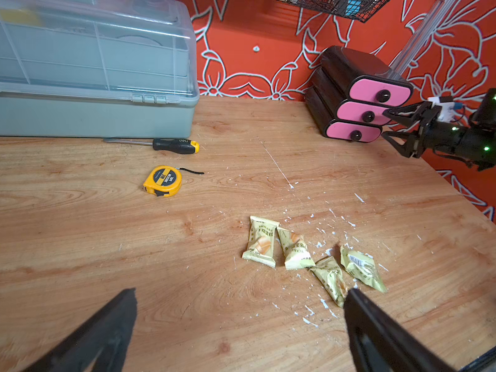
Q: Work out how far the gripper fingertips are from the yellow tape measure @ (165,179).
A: ~322 mm
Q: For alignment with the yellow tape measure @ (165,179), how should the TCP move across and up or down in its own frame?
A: left by 132 mm, down by 83 mm
